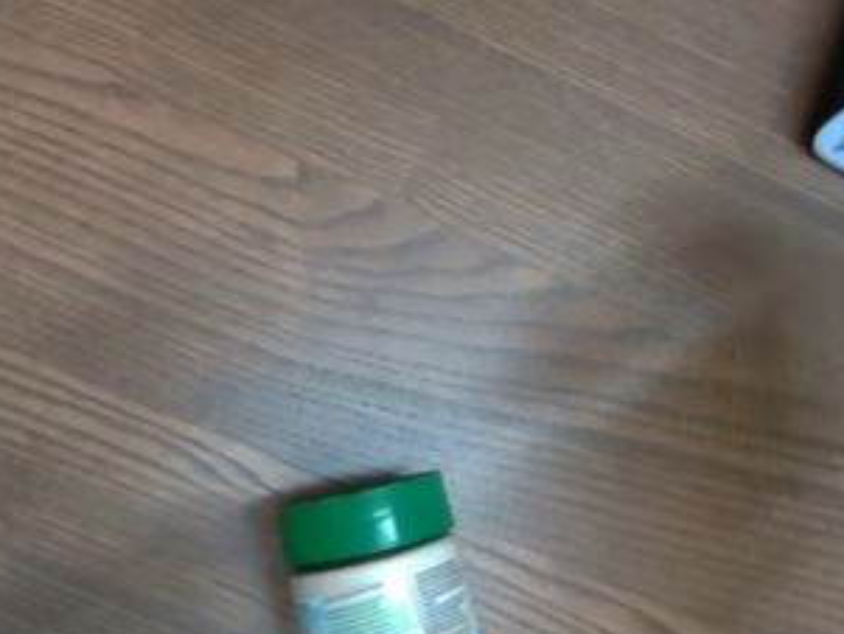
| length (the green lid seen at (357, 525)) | 6.0 centimeters |
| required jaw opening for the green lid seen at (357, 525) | 2.4 centimeters |
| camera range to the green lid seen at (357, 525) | 32.3 centimeters |
